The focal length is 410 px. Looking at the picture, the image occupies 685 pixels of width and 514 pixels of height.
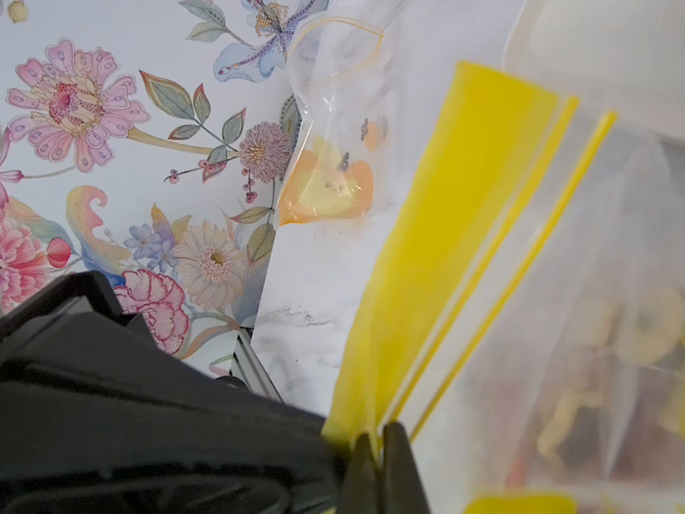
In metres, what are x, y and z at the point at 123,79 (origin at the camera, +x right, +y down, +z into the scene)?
(-0.293, -0.225, 0.566)

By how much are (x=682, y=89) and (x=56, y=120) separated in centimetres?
64.9

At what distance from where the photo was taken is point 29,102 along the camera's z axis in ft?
1.742

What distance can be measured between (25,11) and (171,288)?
0.374m

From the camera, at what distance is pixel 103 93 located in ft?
1.838

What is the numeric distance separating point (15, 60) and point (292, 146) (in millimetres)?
360

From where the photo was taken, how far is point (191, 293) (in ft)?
2.245

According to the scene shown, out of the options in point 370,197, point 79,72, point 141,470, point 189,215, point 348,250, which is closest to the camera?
point 141,470

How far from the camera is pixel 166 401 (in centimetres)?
9.5

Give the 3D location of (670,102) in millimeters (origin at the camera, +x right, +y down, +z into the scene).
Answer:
(163, -71, 186)

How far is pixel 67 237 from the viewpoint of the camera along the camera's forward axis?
588 mm

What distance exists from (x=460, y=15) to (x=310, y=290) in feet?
1.077

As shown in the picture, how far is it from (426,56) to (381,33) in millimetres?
102

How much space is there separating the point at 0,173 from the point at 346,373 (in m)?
0.621

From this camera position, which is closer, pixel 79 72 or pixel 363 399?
pixel 363 399

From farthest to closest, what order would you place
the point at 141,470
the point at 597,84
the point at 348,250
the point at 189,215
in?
the point at 189,215 → the point at 348,250 → the point at 597,84 → the point at 141,470

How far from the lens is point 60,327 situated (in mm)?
109

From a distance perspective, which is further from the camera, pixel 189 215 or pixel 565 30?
pixel 189 215

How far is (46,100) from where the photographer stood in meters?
0.537

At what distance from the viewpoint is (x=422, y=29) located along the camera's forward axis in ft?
1.262

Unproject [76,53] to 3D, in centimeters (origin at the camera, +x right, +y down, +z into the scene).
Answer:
(-33.6, -24.4, 53.7)

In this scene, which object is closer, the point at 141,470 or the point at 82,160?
the point at 141,470

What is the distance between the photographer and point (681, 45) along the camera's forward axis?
18.4 cm
